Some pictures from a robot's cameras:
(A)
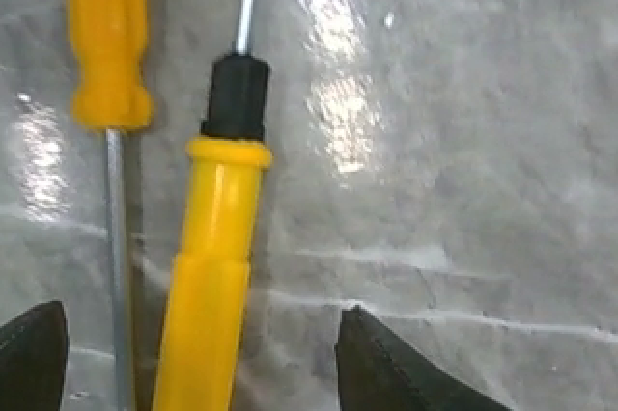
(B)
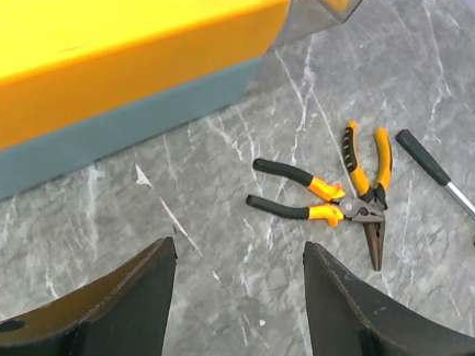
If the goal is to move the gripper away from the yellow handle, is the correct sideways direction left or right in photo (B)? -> Left.
